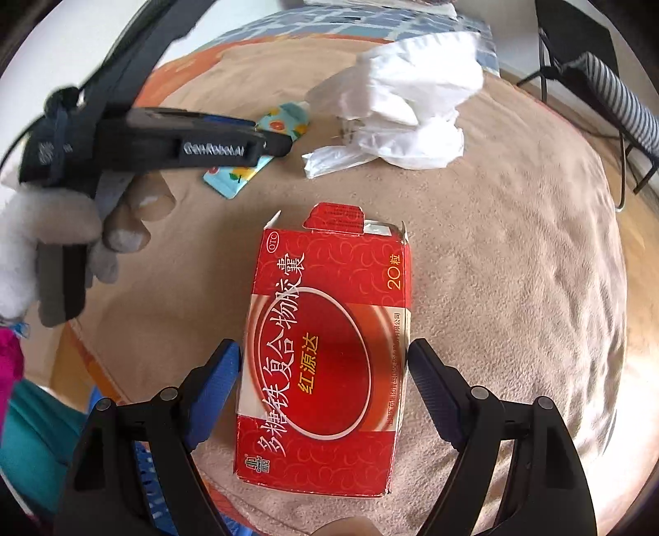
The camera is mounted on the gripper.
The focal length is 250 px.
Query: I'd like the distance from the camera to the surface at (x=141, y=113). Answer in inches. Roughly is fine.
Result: 3
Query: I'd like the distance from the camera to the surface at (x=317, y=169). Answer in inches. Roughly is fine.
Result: 6
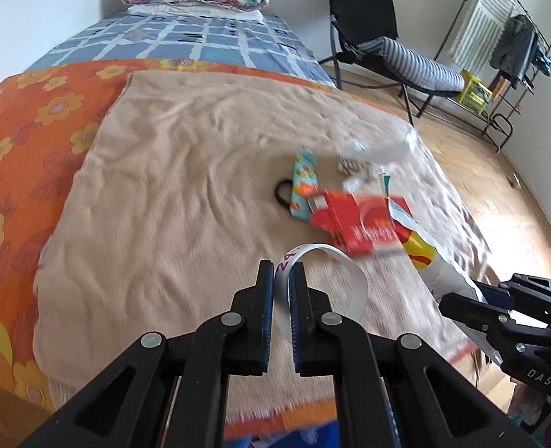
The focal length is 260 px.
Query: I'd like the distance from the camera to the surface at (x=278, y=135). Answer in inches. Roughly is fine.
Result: 14
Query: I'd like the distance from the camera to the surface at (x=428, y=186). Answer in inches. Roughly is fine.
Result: 16
